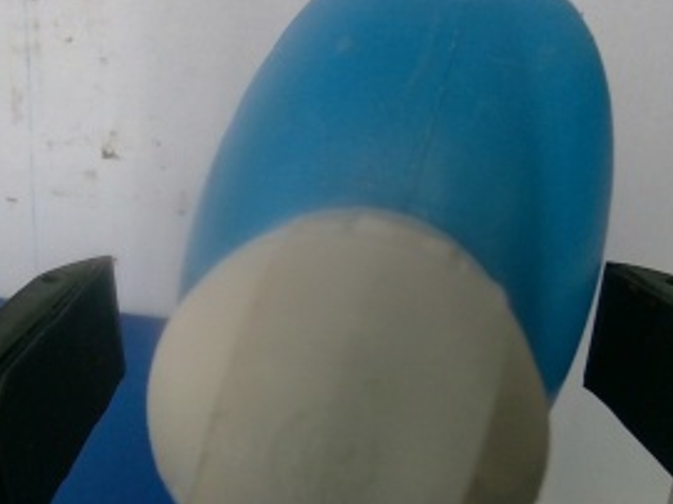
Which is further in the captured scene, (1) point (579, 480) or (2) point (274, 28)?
(1) point (579, 480)

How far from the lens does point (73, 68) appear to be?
225 mm

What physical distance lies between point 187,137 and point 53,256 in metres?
0.09

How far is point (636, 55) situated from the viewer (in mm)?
212

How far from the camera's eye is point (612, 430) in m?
0.24

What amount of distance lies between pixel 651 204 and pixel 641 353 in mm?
156

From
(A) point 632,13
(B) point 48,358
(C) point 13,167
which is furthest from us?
(C) point 13,167

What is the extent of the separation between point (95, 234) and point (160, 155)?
0.05 metres

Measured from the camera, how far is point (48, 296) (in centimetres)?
7.8

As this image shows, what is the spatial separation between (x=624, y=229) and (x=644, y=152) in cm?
3.1

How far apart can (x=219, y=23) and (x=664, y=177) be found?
190mm

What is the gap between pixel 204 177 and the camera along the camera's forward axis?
9.10 inches

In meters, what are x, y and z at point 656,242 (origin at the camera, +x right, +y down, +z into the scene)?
(0.127, -0.004, 0.224)

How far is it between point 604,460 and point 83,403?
0.23 metres

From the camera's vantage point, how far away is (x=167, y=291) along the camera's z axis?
0.24 metres

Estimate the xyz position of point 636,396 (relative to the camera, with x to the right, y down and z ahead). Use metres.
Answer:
(0.049, 0.023, 0.091)

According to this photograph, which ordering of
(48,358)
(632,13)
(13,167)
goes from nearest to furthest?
(48,358), (632,13), (13,167)

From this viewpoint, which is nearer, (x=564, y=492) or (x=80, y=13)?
(x=80, y=13)

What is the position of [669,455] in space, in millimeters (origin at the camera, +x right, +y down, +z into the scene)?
(50, 31, 85)

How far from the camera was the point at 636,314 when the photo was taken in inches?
3.57

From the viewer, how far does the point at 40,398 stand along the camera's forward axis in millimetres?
69

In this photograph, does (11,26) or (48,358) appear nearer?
(48,358)

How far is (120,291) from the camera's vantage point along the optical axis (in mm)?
244
